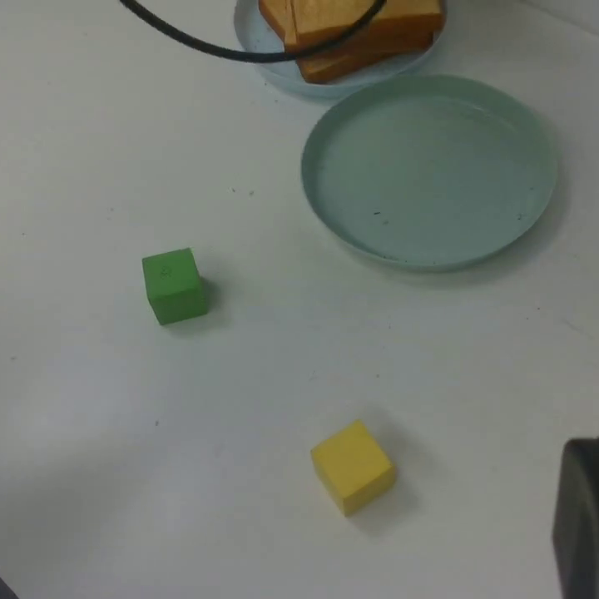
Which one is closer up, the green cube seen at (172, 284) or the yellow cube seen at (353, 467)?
Going with the yellow cube.

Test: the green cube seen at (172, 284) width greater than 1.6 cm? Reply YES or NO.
YES

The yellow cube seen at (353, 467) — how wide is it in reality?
Somewhere near 0.038 m.

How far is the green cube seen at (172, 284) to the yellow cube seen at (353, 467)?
My estimate is 0.175 m.

